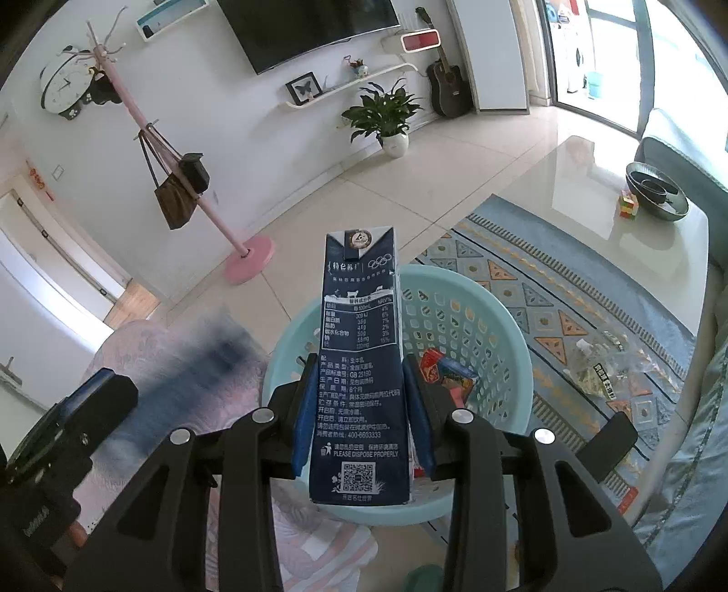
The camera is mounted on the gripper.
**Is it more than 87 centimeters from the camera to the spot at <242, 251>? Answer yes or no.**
Yes.

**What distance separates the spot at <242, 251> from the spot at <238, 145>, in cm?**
approx 63.5 centimeters

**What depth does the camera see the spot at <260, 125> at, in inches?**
Its depth is about 52.8 inches.

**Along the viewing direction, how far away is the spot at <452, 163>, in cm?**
That's 150.0 centimeters.

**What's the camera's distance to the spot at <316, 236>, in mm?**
1482 millimeters or so.

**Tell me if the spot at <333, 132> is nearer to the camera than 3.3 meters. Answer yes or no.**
Yes.

